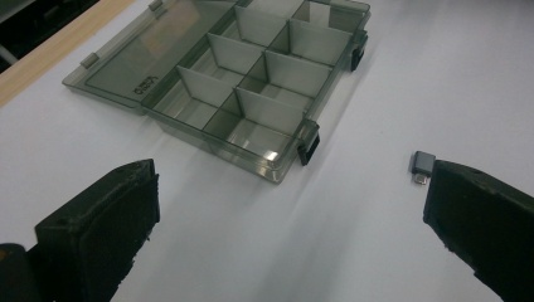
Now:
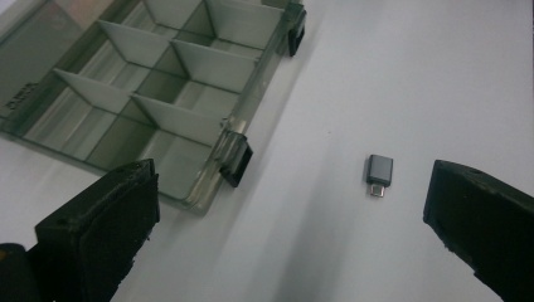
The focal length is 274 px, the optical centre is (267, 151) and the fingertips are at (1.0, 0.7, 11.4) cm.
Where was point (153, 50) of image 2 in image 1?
[246, 58]
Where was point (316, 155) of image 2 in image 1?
[370, 148]
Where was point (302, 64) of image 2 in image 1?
[360, 78]
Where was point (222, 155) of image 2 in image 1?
[302, 136]
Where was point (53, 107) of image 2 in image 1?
[168, 94]
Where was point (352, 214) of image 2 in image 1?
[398, 196]
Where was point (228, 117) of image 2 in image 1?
[309, 108]
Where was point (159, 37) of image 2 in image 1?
[254, 47]
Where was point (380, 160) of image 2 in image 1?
[424, 156]
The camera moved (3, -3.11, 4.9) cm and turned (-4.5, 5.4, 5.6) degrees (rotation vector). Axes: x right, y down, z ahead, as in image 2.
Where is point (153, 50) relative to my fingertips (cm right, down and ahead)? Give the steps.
Same point in image 1: (246, 58)
Lens distortion: small
With the camera's turn undone = (246, 58) rotated by (4.5, -5.4, -5.6) degrees = (208, 36)
Shift in x = 208 - 153 = 55 px
Pixels from centre = 208 - 267 = -59 px
Depth = (focal length × move right - pixels from centre × move ahead) / shift = (274 × 3 - (-59) × 4.9) / 55 = (822 - (-289.1)) / 55 = 1111.1 / 55 = 20.2 cm
Right of the camera = (x - centre x) × depth / focal length = (153 - 267) × 20.2 / 274 = -8.4 cm
Down from the camera = (y - centre y) × depth / focal length = (50 - 151) × 20.2 / 274 = -7.4 cm
From the fingertips = (right, down, depth) - fingertips = (-8.4, -7.4, 20.2) - (1.0, 0.7, 11.4) = (-9.4, -8.1, 8.8) cm
Between the fingers? no
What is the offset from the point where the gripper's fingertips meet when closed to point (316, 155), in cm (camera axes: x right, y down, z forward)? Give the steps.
Same point in image 1: (370, 148)
Lens distortion: small
With the camera's turn undone = (370, 148) rotated by (4.5, -5.4, -5.6) degrees = (340, 118)
Shift in y = 118 - 155 = -37 px
Pixels from centre = 118 - 151 = -33 px
Depth = (focal length × move down - pixels from centre × move ahead) / shift = (274 × (-3.11) - (-33) × 4.9) / (-37) = (-852.14 - (-161.7)) / (-37) = -690.44 / (-37) = 18.7 cm
Right of the camera = (x - centre x) × depth / focal length = (316 - 267) × 18.7 / 274 = 3.3 cm
Down from the camera = (y - centre y) × depth / focal length = (155 - 151) × 18.7 / 274 = 0.3 cm
From the fingertips = (right, down, depth) - fingertips = (3.3, 0.3, 18.7) - (1.0, 0.7, 11.4) = (2.3, -0.4, 7.3) cm
Between the fingers? no
